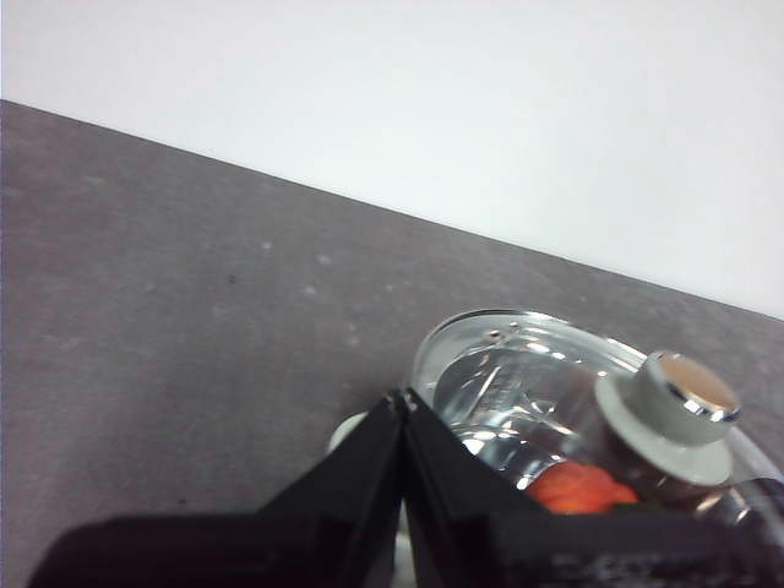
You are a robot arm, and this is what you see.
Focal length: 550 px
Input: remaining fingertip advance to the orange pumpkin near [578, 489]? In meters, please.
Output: 0.125 m.
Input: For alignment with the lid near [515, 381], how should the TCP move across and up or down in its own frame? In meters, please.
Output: Right by 0.075 m / down by 0.110 m.
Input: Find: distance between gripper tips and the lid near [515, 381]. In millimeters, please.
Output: 246 mm.
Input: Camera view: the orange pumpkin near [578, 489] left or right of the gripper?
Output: Right.
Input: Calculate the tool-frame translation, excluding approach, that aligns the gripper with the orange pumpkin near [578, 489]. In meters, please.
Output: Right by 0.094 m / down by 0.127 m.
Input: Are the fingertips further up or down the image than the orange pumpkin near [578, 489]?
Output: Up.
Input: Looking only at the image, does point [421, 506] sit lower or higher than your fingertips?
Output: Lower.
